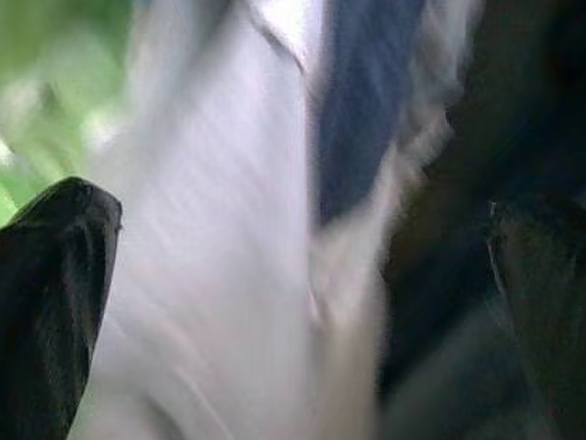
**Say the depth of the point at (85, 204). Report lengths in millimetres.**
85 mm

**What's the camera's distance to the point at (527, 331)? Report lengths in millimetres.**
97 mm

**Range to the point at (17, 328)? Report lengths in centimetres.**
6.3 cm

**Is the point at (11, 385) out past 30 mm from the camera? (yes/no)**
yes

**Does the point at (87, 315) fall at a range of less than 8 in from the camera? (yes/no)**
yes

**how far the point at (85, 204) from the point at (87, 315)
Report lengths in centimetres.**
1.8 cm

